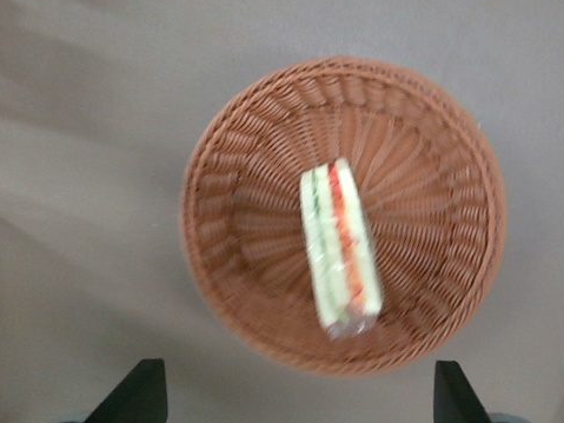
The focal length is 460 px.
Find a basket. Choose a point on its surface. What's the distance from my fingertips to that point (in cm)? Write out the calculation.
Where the fingertips would meet: at (303, 367), depth ≈ 16.3 cm
Basket: at (241, 132), depth ≈ 41.3 cm
Forward = object depth - fingertip depth = 41.3 - 16.3 = 25.0 cm
Right of the fingertips ≈ -7.4 cm
Down from the fingertips ≈ -13.2 cm
Distance = √(forward² + right² + down²) = √(25.0² + (-7.4)² + (-13.2)²) = 29.2 cm
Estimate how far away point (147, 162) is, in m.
0.459
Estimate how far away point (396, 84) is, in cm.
37.9
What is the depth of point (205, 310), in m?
0.490
